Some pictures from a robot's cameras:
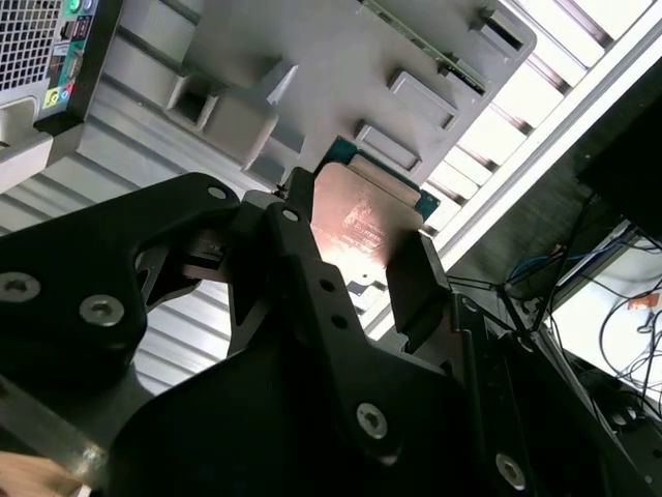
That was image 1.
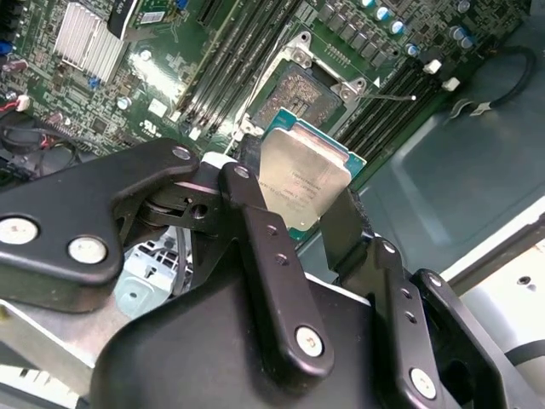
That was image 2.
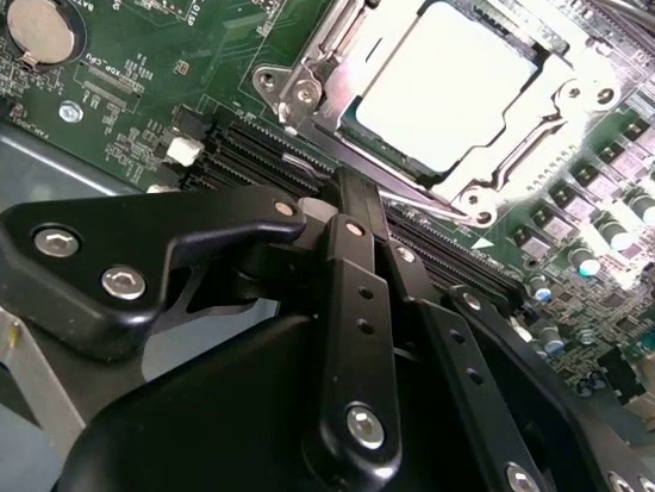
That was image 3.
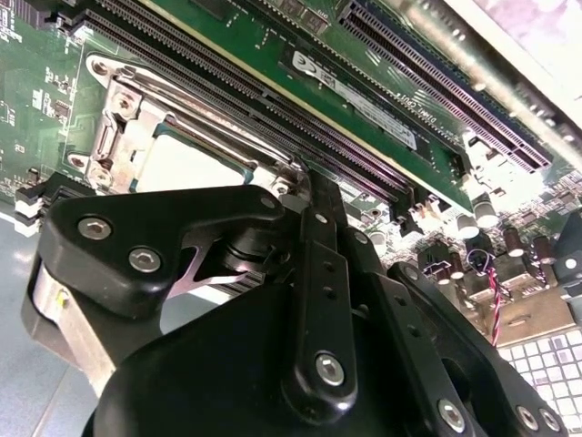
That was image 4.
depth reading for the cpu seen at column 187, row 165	0.149m.
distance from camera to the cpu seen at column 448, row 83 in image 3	0.143m.
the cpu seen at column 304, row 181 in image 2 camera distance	0.149m.
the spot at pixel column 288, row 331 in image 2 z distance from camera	0.060m.
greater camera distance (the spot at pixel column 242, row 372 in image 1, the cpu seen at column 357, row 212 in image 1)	The cpu seen at column 357, row 212 in image 1.
